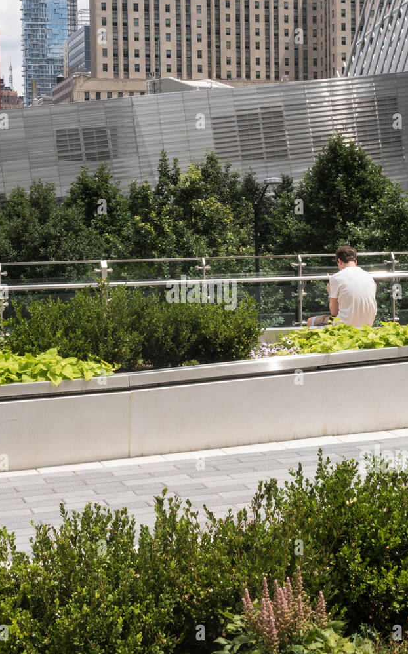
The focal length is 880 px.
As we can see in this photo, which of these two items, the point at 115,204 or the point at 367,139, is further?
the point at 367,139

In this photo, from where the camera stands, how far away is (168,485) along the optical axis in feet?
22.8

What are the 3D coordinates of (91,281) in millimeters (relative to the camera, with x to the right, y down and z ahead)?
(-1568, -636, 12321)

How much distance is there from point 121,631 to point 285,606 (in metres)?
0.63

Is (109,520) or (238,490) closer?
(109,520)

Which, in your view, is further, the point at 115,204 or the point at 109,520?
the point at 115,204

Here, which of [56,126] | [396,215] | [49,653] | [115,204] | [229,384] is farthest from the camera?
[56,126]

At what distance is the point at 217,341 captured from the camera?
9650mm

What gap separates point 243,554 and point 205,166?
4442cm

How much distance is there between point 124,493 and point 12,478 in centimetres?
108

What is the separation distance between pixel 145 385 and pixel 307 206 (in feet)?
99.6

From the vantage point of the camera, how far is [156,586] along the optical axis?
3647mm

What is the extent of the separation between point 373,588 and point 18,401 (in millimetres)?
4314

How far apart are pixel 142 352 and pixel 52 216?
3476cm

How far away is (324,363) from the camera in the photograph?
8.48 m

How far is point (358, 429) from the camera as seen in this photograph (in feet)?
28.3

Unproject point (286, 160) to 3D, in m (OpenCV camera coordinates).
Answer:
(7.00, -14.08, 74.52)

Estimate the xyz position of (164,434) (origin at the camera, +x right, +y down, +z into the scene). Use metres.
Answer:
(-0.36, 0.97, 7.97)

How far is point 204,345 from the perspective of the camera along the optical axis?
9.71m

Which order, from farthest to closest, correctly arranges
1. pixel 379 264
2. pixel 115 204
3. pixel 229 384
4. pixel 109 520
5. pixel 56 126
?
pixel 56 126
pixel 115 204
pixel 379 264
pixel 229 384
pixel 109 520

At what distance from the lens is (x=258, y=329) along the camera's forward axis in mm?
9885

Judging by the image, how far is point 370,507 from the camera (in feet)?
13.5

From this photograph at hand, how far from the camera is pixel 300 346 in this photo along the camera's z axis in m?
9.04
